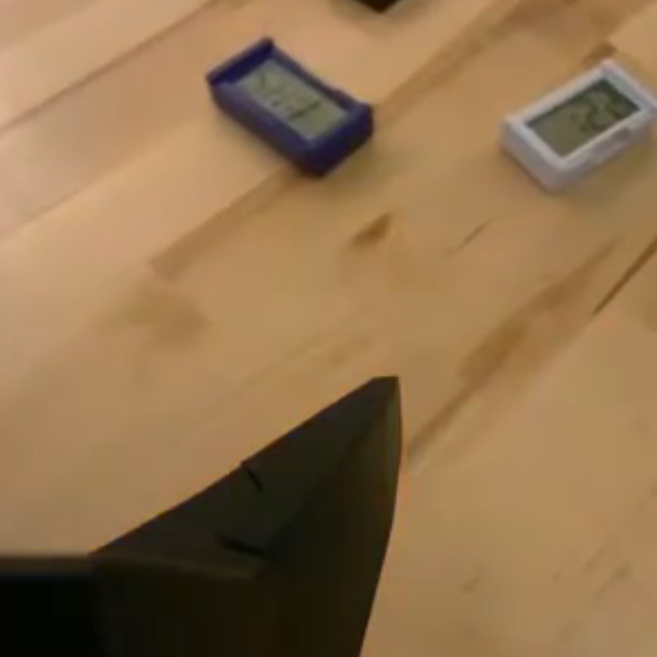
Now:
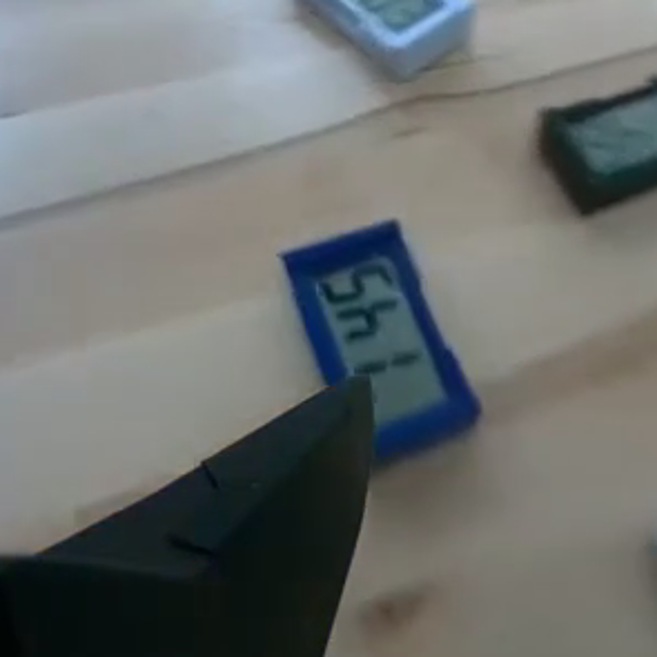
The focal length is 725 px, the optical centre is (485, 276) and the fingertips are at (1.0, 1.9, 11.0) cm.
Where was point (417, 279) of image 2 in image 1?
[298, 65]
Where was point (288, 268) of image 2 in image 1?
[211, 85]
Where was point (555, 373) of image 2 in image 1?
[406, 92]
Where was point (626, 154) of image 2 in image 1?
out of view
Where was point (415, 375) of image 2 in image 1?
[323, 110]
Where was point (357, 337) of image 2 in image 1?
[278, 104]
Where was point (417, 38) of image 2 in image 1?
out of view
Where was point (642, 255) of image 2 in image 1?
[427, 20]
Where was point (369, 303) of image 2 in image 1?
[275, 86]
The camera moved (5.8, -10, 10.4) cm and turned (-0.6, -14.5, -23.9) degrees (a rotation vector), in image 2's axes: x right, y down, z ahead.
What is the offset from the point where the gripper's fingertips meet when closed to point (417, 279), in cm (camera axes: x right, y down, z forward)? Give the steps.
Same point in image 1: (298, 65)
Lens distortion: small
With the camera's turn undone = (298, 65) rotated by (0.6, 14.5, 23.9) degrees = (581, 41)
Parallax in y = 41 - 279 = -238 px
Pixels from centre = 41 - 276 = -235 px
Depth = (focal length * move down - pixels from centre * move ahead) / parallax = (725 * (-10) - (-235) * 10.4) / (-238) = (-7250 - (-2444)) / (-238) = -4806 / (-238) = 20.2 cm
Right of the camera = (x - centre x) * depth / focal length = (417 - 485) * 20.2 / 725 = -1.9 cm
Down from the camera = (y - centre y) * depth / focal length = (279 - 276) * 20.2 / 725 = 0.1 cm
From the fingertips = (right, down, depth) - fingertips = (-1.9, 0.1, 20.2) - (1.0, 1.9, 11.0) = (-2.9, -1.8, 9.2) cm
Between the fingers? no
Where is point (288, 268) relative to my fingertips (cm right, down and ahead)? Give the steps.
Same point in image 1: (211, 85)
Lens distortion: small
With the camera's turn undone = (211, 85) rotated by (0.6, 14.5, 23.9) degrees = (497, 32)
Parallax in y = 32 - 268 = -236 px
Pixels from centre = 32 - 276 = -244 px
Depth = (focal length * move down - pixels from centre * move ahead) / parallax = (725 * (-10) - (-244) * 10.4) / (-236) = (-7250 - (-2537.6)) / (-236) = -4712.4 / (-236) = 20.0 cm
Right of the camera = (x - centre x) * depth / focal length = (288 - 485) * 20.0 / 725 = -5.4 cm
Down from the camera = (y - centre y) * depth / focal length = (268 - 276) * 20.0 / 725 = -0.2 cm
From the fingertips = (right, down, depth) - fingertips = (-5.4, -0.2, 20.0) - (1.0, 1.9, 11.0) = (-6.4, -2.1, 9.0) cm
Between the fingers? no
